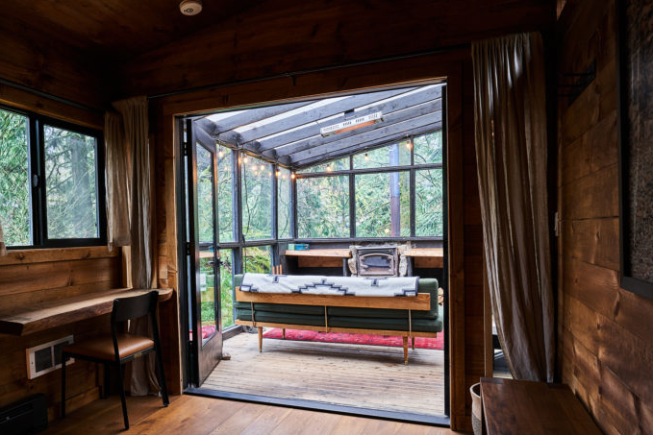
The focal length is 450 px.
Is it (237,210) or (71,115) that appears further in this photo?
(237,210)

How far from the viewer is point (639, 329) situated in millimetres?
1381

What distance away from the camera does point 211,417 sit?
2.88m

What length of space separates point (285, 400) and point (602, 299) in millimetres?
2186

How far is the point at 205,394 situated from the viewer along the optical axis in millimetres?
3287

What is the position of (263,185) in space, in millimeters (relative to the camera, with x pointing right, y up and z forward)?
(-1056, 508, 7410)

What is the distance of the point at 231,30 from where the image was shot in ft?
10.7

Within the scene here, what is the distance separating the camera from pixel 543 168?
2.57m

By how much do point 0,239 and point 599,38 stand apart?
2.92m

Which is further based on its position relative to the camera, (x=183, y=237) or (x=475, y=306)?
(x=183, y=237)

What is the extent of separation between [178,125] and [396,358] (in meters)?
3.01

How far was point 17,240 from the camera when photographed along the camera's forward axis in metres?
2.62

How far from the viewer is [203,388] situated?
11.3 feet

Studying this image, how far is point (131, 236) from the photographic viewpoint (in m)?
3.29

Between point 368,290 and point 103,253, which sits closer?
point 103,253

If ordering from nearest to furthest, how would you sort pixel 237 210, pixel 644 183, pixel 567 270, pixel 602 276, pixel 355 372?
pixel 644 183
pixel 602 276
pixel 567 270
pixel 355 372
pixel 237 210

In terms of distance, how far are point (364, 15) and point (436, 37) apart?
1.54 ft

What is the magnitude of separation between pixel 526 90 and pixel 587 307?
123 cm

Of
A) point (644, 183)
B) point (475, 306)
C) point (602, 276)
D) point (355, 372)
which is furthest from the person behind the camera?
point (355, 372)

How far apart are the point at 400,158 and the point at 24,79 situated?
6679 mm

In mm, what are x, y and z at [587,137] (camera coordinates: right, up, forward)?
(1025, 309, 2006)

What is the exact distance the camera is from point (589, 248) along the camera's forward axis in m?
1.96

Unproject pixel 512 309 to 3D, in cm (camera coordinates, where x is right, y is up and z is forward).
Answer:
(98, -50, 255)
